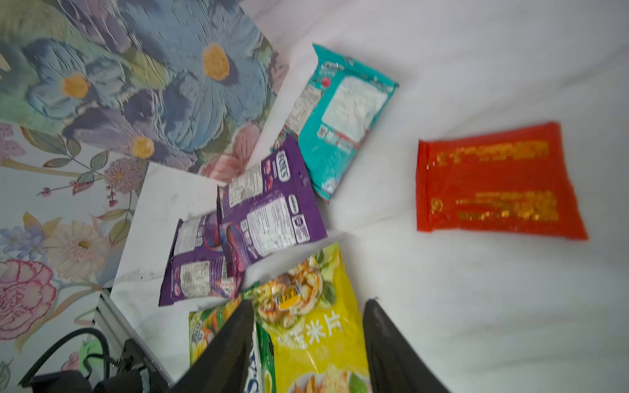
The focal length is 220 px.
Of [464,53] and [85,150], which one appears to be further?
[85,150]

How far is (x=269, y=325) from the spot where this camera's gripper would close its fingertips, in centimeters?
16.6

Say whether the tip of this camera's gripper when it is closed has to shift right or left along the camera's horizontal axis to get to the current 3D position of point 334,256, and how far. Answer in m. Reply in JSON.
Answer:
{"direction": "right", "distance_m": 0.030}

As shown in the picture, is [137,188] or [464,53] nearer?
[464,53]

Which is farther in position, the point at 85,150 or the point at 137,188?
the point at 137,188

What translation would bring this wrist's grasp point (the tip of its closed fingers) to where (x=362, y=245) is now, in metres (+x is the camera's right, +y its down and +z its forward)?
(0.063, 0.010, 0.146)

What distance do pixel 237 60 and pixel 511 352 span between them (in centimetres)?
37.4

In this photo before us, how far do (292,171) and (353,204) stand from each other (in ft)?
0.283

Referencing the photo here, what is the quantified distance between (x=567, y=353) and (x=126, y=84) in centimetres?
41.5

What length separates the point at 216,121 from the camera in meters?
0.291

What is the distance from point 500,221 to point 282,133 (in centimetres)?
25.4

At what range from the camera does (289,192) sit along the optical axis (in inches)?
10.70

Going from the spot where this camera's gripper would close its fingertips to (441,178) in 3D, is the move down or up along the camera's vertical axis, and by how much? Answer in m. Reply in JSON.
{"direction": "up", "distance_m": 0.057}

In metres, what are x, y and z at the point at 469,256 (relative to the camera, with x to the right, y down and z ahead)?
(0.140, 0.056, 0.188)

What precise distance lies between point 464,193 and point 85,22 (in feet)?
1.139

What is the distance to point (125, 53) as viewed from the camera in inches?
8.18

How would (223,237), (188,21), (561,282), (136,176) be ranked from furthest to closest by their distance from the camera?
(136,176)
(223,237)
(188,21)
(561,282)

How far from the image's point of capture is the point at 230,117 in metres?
0.303

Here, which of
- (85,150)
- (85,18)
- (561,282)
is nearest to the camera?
(561,282)

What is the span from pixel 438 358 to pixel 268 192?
23.0cm

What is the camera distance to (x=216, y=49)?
0.835 feet

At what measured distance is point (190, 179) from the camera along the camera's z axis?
18.13 inches

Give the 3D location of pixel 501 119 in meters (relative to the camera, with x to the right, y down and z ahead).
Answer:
(0.176, -0.056, 0.198)

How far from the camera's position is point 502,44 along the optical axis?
0.689ft

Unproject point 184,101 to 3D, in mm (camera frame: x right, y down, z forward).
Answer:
(-141, -93, 256)

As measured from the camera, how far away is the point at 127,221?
611 mm

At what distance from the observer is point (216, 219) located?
0.357 meters
